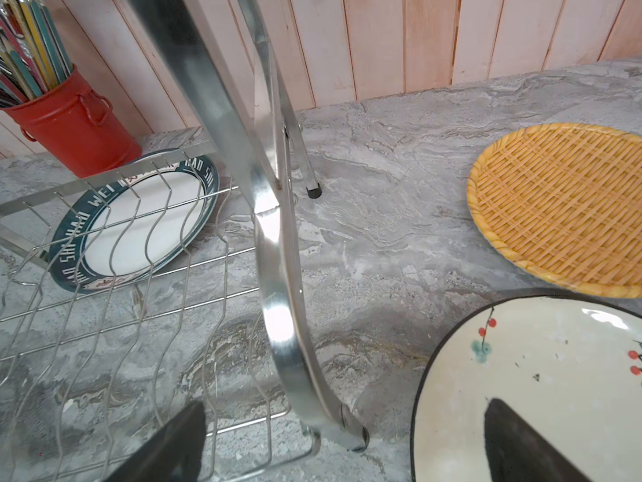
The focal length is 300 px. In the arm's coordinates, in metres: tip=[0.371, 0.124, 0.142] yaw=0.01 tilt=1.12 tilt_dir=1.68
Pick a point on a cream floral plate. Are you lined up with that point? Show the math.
Cream floral plate: at (582, 401)
Spot straight below the gripper: (380, 452)
Gap right in the image ≈ 0.131 m
Gap up in the image ≈ 0.022 m
Image right, in the arm's axes = (cos(yaw), sin(yaw)) = (cos(0.01), sin(0.01)) = (1.000, 0.010)
Image up, in the arm's axes = (-sin(yaw), cos(yaw)) = (-0.010, 1.000)
Move = gap right × image right + gap up × image up = 0.131 × (1.000, 0.010) + 0.022 × (-0.010, 1.000) = (0.131, 0.023) m
Target = tip + move = (0.371, 0.124) + (0.131, 0.023) = (0.502, 0.147) m
Distance to move = √(0.131² + 0.023²) = 0.133 m
Lined up (within 0.02 m)? 0.133 ≥ 0.02, so no
